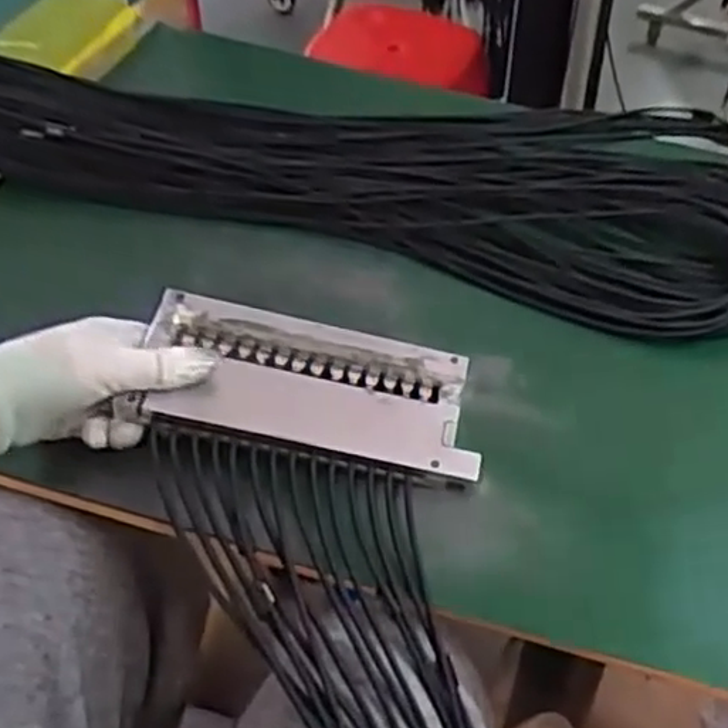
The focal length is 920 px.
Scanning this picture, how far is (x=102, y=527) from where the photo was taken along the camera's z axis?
1.972ft

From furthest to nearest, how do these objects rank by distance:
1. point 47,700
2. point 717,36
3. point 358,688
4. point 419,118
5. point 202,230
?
point 717,36, point 419,118, point 202,230, point 47,700, point 358,688

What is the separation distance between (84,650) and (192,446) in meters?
0.144

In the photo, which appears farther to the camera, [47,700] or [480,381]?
[480,381]

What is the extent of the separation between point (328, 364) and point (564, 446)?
0.162m

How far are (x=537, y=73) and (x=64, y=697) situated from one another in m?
1.132

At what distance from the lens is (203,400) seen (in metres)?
0.569

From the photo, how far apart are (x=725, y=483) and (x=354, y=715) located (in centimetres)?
27.0

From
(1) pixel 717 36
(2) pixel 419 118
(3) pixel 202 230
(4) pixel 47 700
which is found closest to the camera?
(4) pixel 47 700

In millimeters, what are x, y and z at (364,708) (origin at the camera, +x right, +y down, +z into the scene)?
(1, 185, 489)

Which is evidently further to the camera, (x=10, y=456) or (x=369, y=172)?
(x=369, y=172)

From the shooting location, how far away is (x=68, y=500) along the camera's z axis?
0.582m

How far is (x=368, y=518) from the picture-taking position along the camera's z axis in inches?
22.21

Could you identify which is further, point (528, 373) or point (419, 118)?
point (419, 118)

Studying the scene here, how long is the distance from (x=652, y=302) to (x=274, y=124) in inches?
13.41

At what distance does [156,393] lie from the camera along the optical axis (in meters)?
0.568

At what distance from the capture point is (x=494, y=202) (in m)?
0.718

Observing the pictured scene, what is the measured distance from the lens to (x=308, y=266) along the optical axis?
0.697m

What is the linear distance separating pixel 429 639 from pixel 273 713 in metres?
0.094

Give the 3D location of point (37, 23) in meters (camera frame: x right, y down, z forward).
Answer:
(-0.278, -0.295, 0.870)

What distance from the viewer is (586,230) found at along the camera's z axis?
0.697m

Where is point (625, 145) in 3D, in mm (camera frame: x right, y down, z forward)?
(223, -186, 772)

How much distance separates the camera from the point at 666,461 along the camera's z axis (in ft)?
1.863
